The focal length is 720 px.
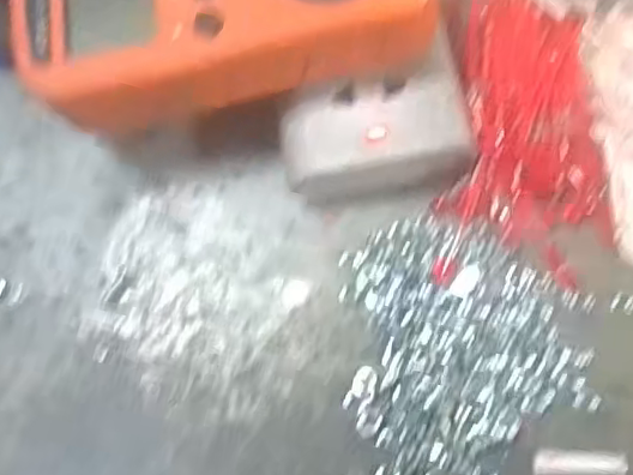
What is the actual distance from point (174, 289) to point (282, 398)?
0.052 metres

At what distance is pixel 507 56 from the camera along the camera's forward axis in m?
0.251

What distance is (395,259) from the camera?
245 mm

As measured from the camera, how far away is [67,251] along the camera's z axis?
0.257 metres

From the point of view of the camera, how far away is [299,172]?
0.235 metres

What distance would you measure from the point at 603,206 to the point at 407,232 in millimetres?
67

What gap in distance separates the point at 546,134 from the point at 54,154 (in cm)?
17.6

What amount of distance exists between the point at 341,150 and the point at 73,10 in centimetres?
9.3

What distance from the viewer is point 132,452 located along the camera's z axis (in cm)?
23.8

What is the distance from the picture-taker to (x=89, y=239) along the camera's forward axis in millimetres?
258

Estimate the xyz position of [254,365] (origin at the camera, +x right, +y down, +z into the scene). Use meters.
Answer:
(-0.020, 0.042, 0.243)

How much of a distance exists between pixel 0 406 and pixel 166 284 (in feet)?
0.211

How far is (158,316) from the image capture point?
0.249 metres

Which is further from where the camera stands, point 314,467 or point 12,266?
point 12,266

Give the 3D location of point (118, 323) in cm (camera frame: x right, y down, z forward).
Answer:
(-6.6, 2.8, 24.9)

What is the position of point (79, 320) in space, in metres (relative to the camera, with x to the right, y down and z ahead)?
(-0.080, 0.028, 0.250)

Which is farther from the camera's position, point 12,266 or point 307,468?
point 12,266

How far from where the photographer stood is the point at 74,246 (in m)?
0.257

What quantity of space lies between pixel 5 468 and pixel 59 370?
3.3 centimetres

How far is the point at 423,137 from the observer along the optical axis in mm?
230
